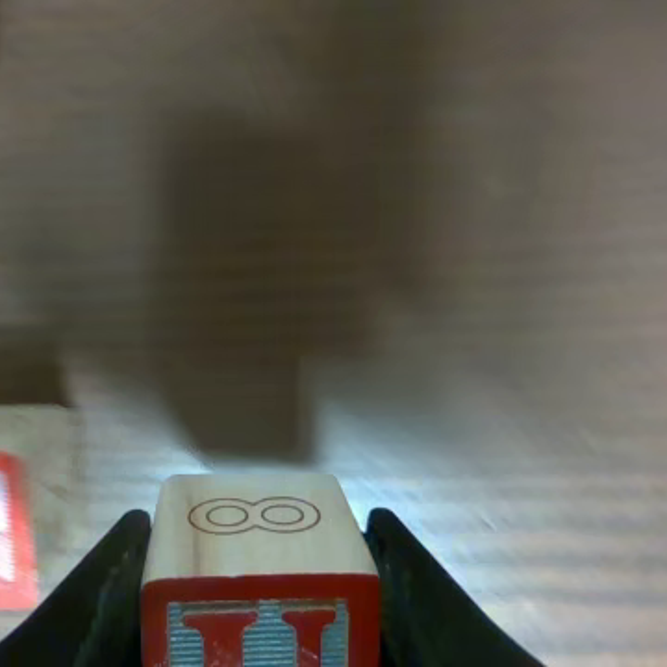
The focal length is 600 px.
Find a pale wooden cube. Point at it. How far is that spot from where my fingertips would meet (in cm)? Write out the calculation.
Where the fingertips would meet: at (242, 546), depth: about 9.5 cm
Pale wooden cube: at (258, 580), depth: about 7.2 cm
Ahead = object depth - fingertip depth = 7.2 - 9.5 = -2.3 cm
Right of the fingertips: about 0.2 cm
Down from the fingertips: about -0.4 cm
Distance = sqrt(ahead^2 + right^2 + down^2) = sqrt((-2.3)^2 + 0.2^2 + (-0.4)^2) = 2.3 cm
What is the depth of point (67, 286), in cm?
13.1
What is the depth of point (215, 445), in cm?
13.5
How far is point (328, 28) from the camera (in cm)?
12.1
